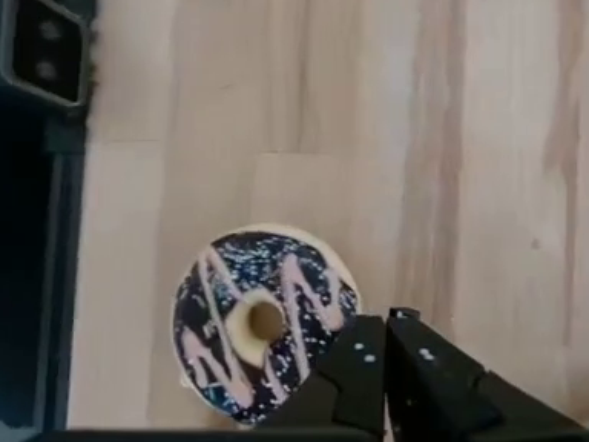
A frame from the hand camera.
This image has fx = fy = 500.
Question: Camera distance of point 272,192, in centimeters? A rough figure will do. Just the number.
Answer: 24

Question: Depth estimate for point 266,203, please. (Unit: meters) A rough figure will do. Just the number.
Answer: 0.24

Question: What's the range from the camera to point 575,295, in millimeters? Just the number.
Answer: 193

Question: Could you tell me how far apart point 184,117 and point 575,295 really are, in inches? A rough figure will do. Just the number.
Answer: 8

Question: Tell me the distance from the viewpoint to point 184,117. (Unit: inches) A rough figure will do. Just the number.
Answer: 10

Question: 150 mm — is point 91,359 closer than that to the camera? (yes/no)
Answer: no

